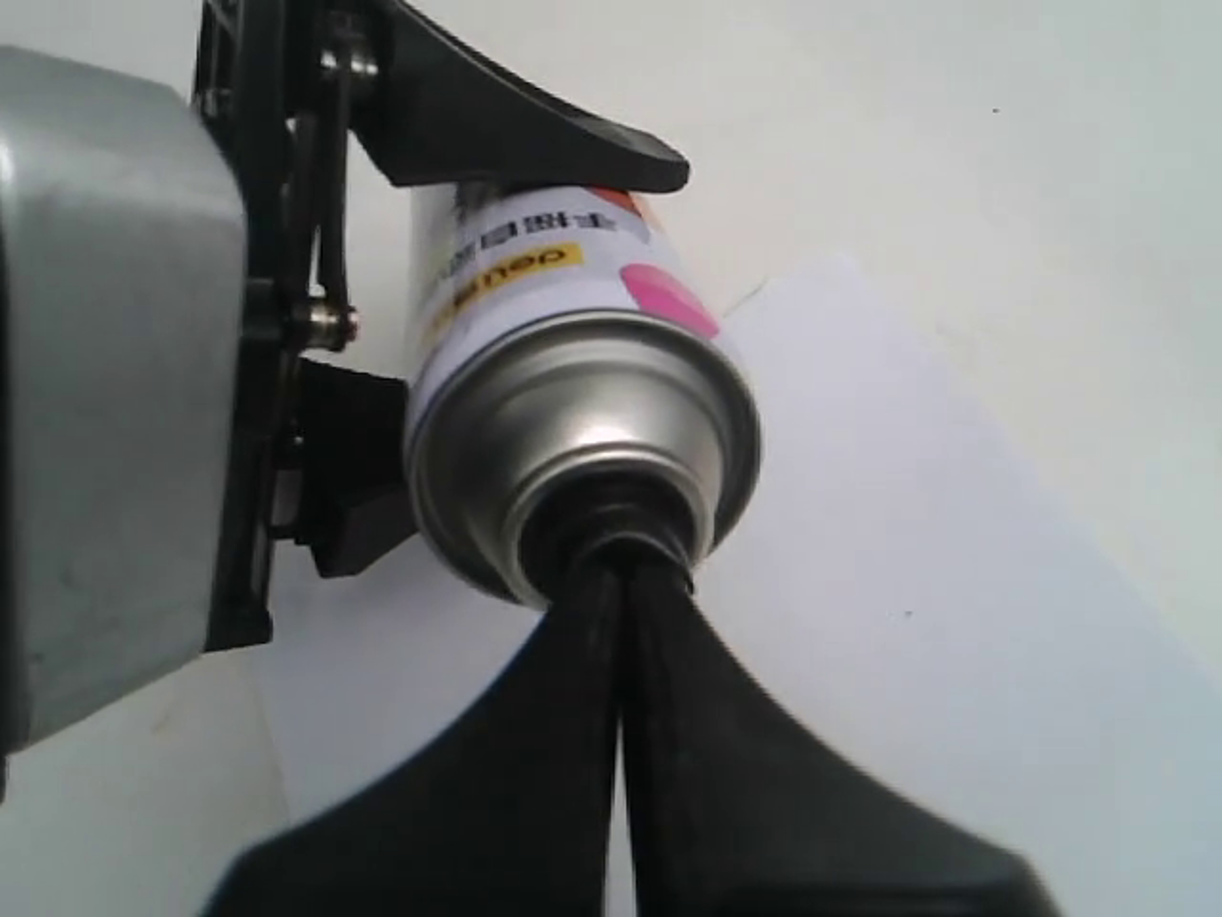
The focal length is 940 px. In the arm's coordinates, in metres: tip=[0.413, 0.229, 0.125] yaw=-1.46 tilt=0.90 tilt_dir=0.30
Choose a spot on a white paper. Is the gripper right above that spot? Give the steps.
White paper: pixel (915, 572)
Where the gripper would land: (727, 818)
Offset right in the picture ≈ 0.054 m
Offset up in the picture ≈ 0.060 m
Picture right, in the arm's axes = (cos(yaw), sin(yaw)) = (cos(-1.46), sin(-1.46)) = (0.111, -0.994)
Picture up, in the arm's axes = (-sin(yaw), cos(yaw)) = (0.994, 0.111)
Move = offset right × picture right + offset up × picture up = 0.054 × (0.111, -0.994) + 0.060 × (0.994, 0.111) = (0.066, -0.047) m
Target = tip + move = (0.413, 0.229) + (0.066, -0.047) = (0.479, 0.182) m
Distance to move = √(0.066² + (-0.047)²) = 0.081 m
Lined up (within 0.02 m)? 0.081 ≥ 0.02, so no
